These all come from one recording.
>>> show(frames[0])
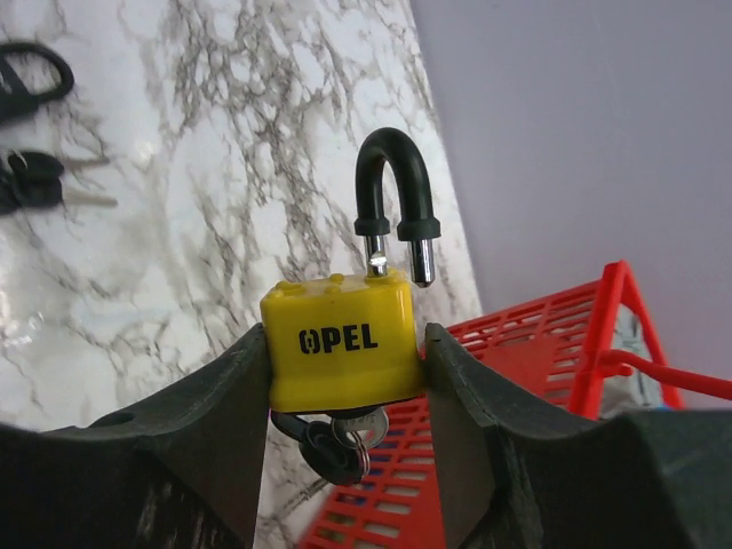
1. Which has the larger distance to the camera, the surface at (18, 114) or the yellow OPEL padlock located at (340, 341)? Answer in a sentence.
Of the surface at (18, 114) and the yellow OPEL padlock located at (340, 341), the more distant from the viewpoint is the surface at (18, 114).
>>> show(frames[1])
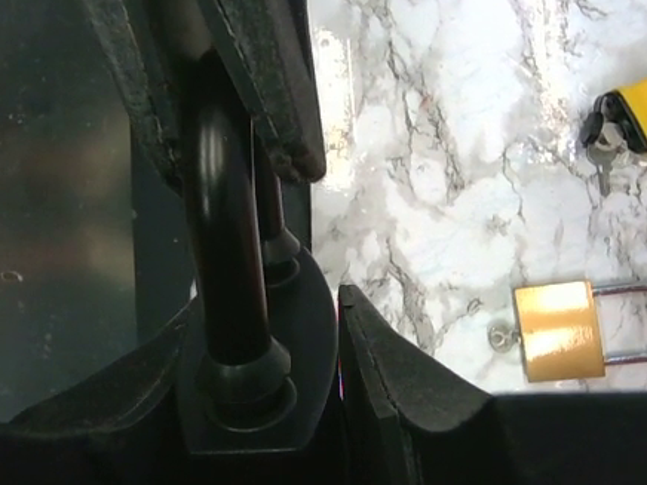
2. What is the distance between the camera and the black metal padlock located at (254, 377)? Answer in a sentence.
From where the picture was taken, the black metal padlock located at (254, 377) is about 3.3 in away.
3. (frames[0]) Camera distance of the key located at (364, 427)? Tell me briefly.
The key located at (364, 427) sits 5.7 in from the camera.
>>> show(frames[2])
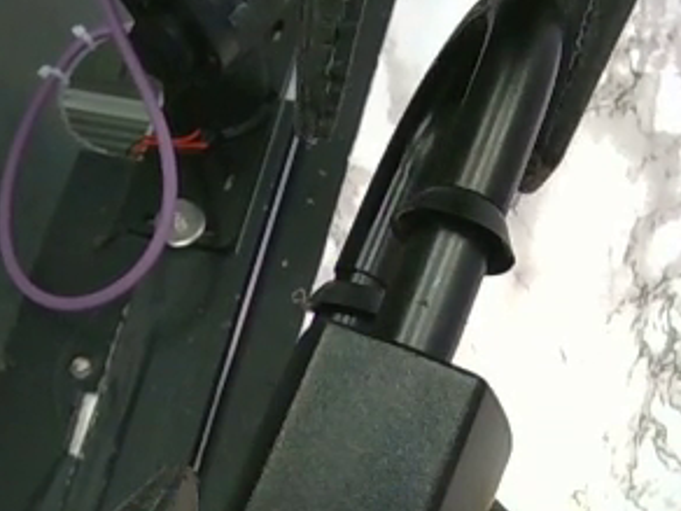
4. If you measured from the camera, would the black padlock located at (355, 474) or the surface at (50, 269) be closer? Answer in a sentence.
Looking at the black padlock located at (355, 474) and the surface at (50, 269), the camera sits closer to the black padlock located at (355, 474).
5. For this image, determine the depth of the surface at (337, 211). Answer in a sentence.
The camera's distance to the surface at (337, 211) comes out to 21.6 in.
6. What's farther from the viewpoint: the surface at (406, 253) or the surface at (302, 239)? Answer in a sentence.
Of the surface at (406, 253) and the surface at (302, 239), the camera is farther from the surface at (302, 239).
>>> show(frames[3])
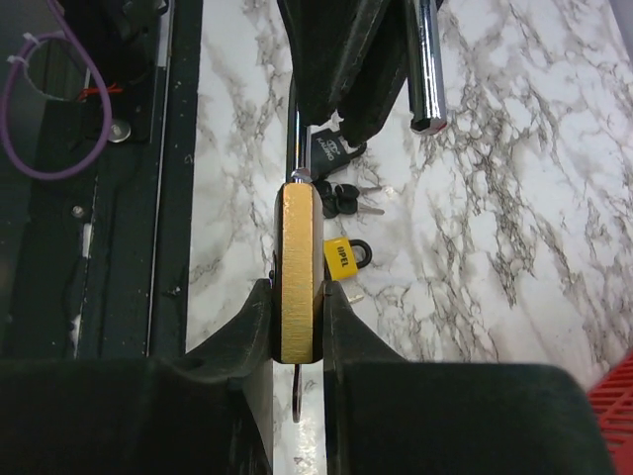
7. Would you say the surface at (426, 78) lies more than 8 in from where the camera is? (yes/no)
No
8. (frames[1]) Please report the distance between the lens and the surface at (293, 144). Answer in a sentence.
Looking through the camera, the surface at (293, 144) is about 2.9 in away.
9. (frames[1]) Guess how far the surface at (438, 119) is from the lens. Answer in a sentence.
Relative to the camera, the surface at (438, 119) sits at a depth of 17.2 in.
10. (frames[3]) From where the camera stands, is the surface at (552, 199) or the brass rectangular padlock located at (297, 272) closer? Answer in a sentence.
Between the surface at (552, 199) and the brass rectangular padlock located at (297, 272), the one closer to the camera is the brass rectangular padlock located at (297, 272).
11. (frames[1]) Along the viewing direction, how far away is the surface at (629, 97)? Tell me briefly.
The camera depth at the surface at (629, 97) is 14.7 in.
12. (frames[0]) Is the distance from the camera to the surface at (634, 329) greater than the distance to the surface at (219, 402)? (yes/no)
Yes
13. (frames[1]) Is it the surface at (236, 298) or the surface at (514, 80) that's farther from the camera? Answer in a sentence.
Of the pair the surface at (236, 298) and the surface at (514, 80), the one farther out is the surface at (514, 80).
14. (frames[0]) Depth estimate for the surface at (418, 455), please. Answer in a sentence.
The surface at (418, 455) has a depth from the camera of 14.8 in.
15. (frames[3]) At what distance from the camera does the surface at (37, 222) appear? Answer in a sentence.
Measured from the camera, the surface at (37, 222) is 15.5 in away.
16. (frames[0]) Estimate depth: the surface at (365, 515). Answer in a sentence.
In camera coordinates, the surface at (365, 515) has a depth of 13.8 in.
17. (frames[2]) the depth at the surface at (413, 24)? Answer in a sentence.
The image puts the surface at (413, 24) at a depth of 23.8 in.
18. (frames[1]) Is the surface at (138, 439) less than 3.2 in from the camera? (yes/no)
Yes
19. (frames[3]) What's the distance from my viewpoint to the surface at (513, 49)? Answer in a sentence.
The camera's distance to the surface at (513, 49) comes out to 24.0 in.
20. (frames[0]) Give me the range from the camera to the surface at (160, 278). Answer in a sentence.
The z-distance from the camera to the surface at (160, 278) is 13.5 in.
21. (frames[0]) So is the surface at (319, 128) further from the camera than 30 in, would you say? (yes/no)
No
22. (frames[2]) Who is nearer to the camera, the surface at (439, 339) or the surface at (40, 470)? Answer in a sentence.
The surface at (439, 339) and the surface at (40, 470) differ in depth, and the closer of them is the surface at (439, 339).
